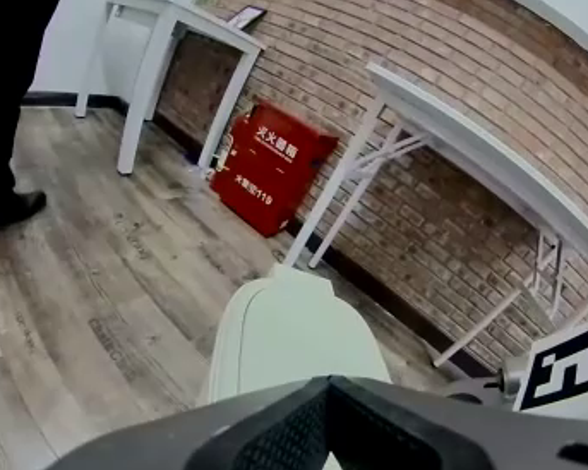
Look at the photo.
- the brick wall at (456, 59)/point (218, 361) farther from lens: brick wall at (456, 59)
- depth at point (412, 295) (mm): 1093
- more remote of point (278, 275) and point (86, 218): point (86, 218)
